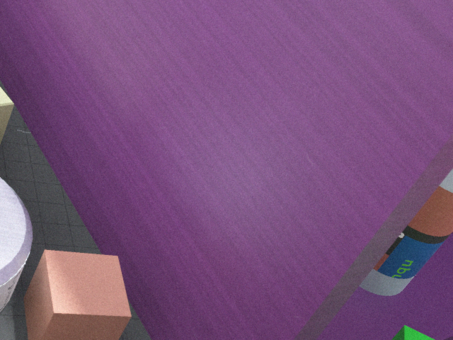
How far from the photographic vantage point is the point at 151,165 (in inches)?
14.38

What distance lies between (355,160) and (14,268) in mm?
149

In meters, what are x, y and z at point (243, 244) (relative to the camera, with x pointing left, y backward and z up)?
(-0.007, -0.323, -0.030)

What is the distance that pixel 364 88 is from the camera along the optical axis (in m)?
0.270

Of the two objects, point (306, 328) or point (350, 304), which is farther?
point (350, 304)

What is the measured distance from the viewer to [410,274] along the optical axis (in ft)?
1.447

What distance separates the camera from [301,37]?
0.290 metres

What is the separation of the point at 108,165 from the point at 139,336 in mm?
83

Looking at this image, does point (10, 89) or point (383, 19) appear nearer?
point (383, 19)

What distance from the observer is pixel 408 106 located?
0.257 metres

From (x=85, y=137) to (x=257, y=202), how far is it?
12.8 cm

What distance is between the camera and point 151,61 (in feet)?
1.179

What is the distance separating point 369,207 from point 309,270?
38 mm

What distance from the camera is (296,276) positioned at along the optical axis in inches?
11.88

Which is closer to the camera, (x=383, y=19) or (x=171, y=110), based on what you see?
(x=383, y=19)

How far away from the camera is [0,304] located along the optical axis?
339 mm

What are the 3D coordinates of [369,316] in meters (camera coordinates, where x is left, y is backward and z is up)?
(-0.076, -0.430, -0.078)
